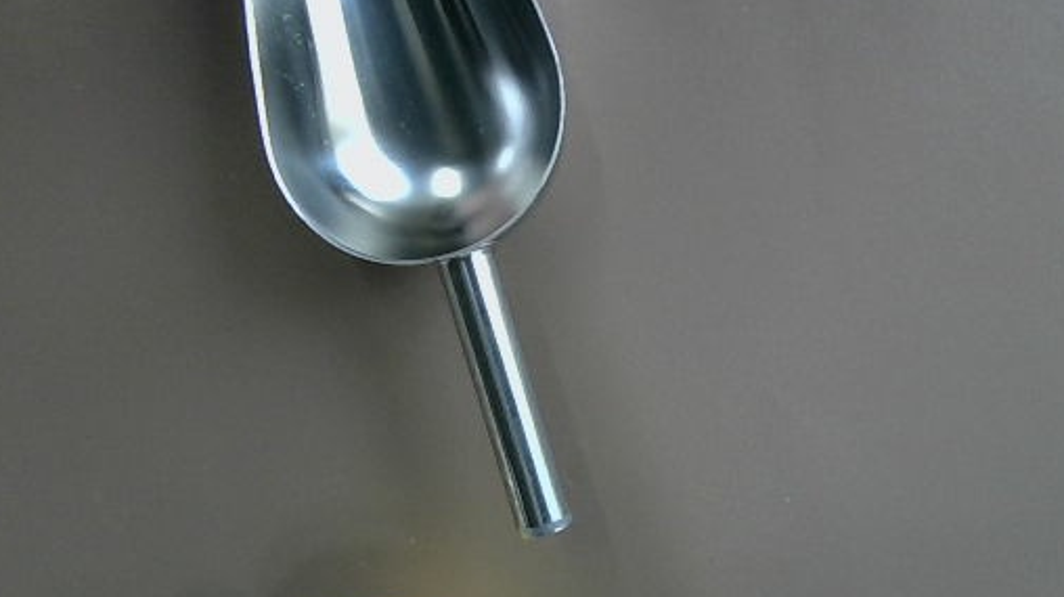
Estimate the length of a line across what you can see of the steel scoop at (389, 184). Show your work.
Real size: about 8.7 cm
Edges: (285, 200), (556, 159)
Size in the image = sqrt((556 - 285)^2 + (200 - 159)^2) = 274 px
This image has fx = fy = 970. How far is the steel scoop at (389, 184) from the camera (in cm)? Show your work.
Depth = focal length * real size / size in the image = 970 * 8.7 / 274 = 30.8 cm
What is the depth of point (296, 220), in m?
0.353
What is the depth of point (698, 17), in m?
0.328
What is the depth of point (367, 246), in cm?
30.7
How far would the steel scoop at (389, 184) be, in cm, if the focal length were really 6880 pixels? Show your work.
Depth = focal length * real size / size in the image = 6880 * 8.7 / 274 = 218.5 cm
